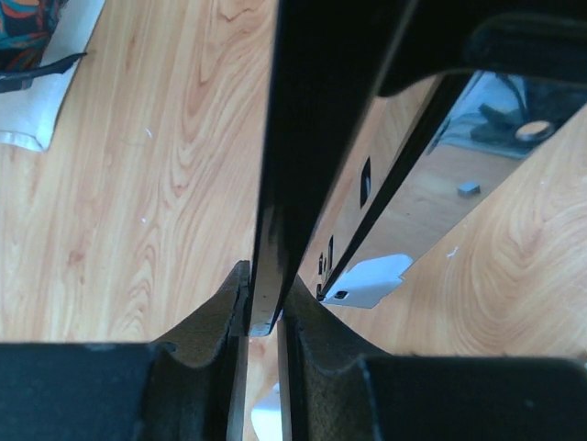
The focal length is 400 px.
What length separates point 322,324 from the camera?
0.09 metres

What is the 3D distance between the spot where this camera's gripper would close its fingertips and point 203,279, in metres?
0.14

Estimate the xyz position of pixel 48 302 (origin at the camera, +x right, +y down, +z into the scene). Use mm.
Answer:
(-241, 81, 372)

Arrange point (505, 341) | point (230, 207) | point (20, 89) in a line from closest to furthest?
1. point (505, 341)
2. point (230, 207)
3. point (20, 89)

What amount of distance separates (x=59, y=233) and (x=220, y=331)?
32.8 centimetres

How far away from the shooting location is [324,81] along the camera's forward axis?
1.61 inches

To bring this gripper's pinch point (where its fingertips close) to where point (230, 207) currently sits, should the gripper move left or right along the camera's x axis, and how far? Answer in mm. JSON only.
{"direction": "left", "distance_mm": 30}

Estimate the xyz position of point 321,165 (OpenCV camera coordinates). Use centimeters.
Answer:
(0.4, -0.7, 5.2)

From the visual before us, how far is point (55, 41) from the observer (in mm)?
273

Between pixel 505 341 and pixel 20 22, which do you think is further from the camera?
pixel 20 22

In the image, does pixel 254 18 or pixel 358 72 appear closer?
pixel 358 72

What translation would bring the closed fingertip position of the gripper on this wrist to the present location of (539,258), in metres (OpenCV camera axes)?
(0.121, -0.002, 0.035)

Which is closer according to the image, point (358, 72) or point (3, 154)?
point (358, 72)

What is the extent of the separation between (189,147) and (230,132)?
0.115ft

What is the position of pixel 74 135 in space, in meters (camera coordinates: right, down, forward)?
(-0.179, -0.070, 0.313)

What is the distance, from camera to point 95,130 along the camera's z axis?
0.30 metres

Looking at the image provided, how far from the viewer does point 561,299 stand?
182 mm

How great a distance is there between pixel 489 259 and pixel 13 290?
1.457 feet

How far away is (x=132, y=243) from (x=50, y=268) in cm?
12.2

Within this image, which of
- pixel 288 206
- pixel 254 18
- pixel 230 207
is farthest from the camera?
pixel 230 207

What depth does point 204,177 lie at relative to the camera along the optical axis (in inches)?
10.27

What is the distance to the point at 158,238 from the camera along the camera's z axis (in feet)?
0.95

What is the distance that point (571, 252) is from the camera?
178mm

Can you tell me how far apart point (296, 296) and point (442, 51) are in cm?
7.5

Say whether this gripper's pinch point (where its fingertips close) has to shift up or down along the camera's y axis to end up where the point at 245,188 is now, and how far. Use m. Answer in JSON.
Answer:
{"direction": "up", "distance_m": 0.039}

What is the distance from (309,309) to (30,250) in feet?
1.24

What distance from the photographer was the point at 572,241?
0.18m
